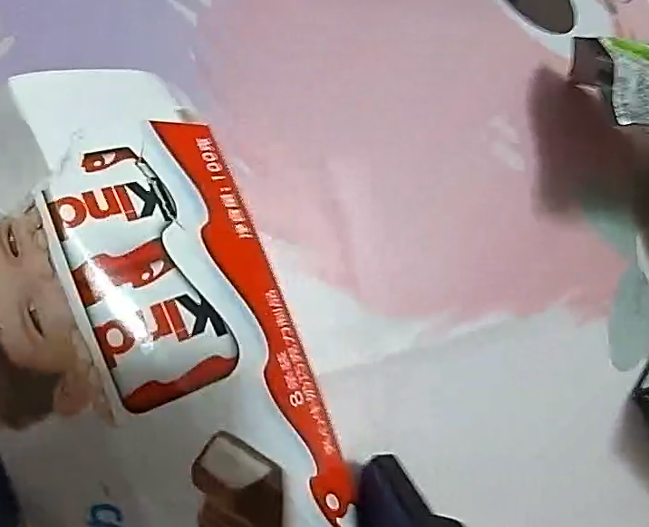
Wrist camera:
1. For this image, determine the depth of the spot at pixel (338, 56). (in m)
That's 0.148 m.
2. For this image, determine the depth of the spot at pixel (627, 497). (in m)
That's 0.146 m.
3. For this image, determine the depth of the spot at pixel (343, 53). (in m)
That's 0.149 m.
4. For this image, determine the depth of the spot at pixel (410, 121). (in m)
That's 0.149 m.
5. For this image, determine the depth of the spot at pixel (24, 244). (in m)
That's 0.090 m.
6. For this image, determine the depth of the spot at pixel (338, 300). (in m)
That's 0.131 m.
